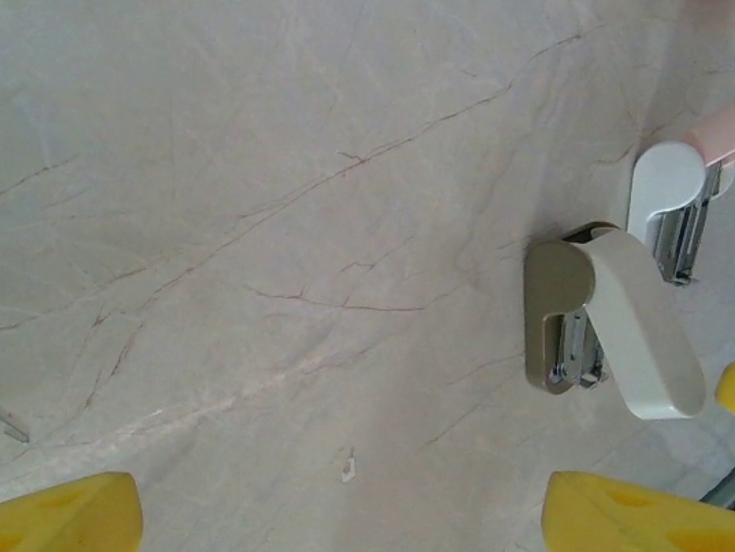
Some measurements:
what is distance of the beige stapler at (608, 326) to the camera
In cm, please. Answer: 17.5
What is the depth value of the surface at (534, 37) in cm? Answer: 17.3
distance from camera to the surface at (155, 371) in cm? Answer: 12.2
At what distance from the camera does the surface at (565, 49) appear in cm? Answer: 18.3
From the camera's point of view, is the surface at (342, 37) or the surface at (623, 408) farther away? Answer: surface at (623, 408)
the depth at the surface at (602, 480) in cm? Answer: 8.5
Please estimate how far the surface at (565, 49) lies from the beige stapler at (608, 326). In cm, please. Answer: 9.2
